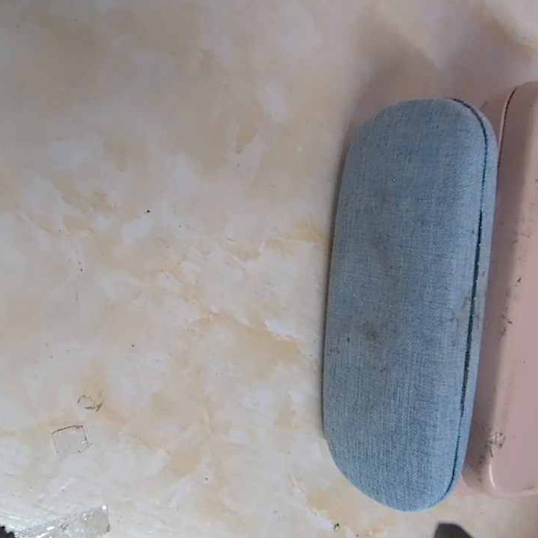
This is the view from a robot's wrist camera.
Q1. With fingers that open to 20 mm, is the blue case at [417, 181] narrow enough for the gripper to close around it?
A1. no

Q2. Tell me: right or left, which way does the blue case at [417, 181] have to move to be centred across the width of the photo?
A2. left

